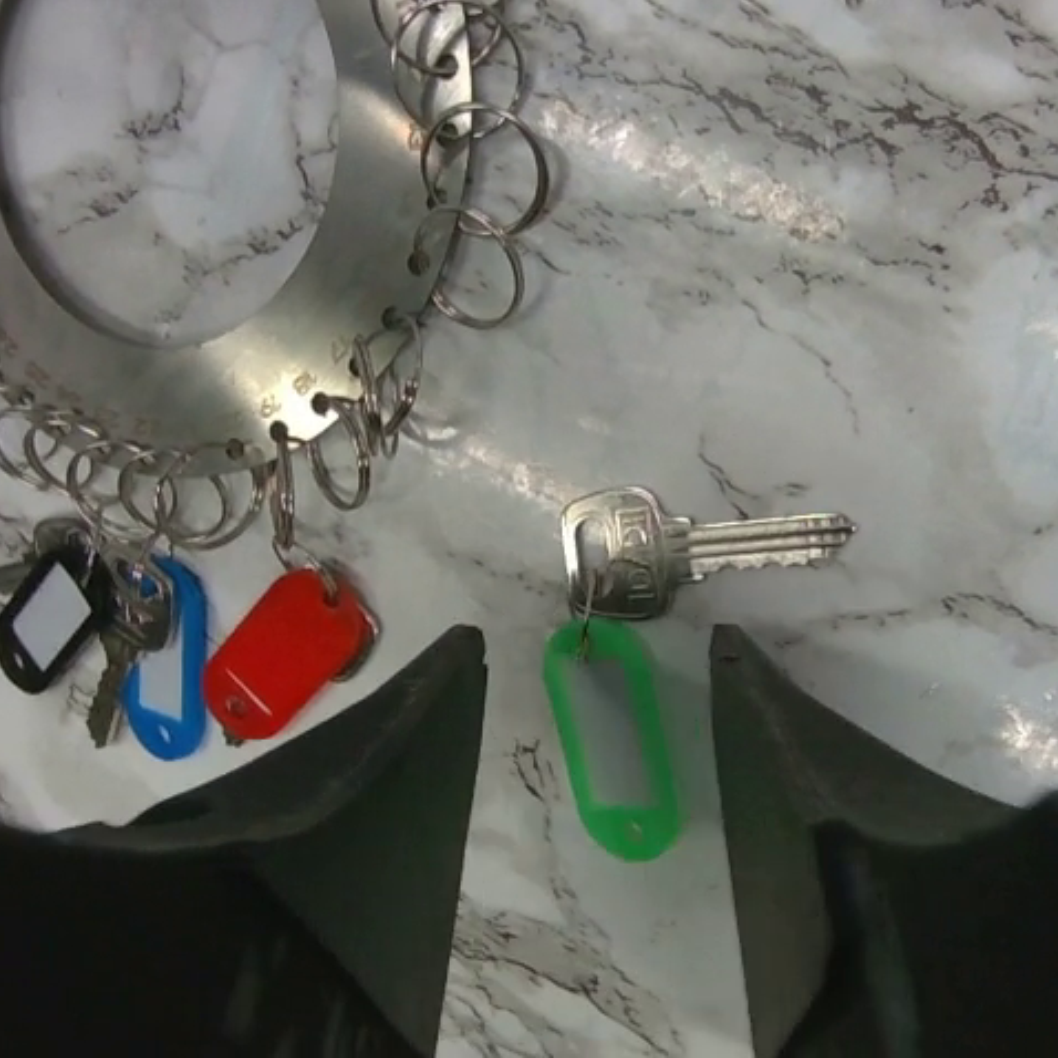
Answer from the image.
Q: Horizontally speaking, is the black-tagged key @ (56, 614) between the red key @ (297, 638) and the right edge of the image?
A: No.
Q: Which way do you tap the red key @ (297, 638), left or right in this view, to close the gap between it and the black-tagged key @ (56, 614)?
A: Left.
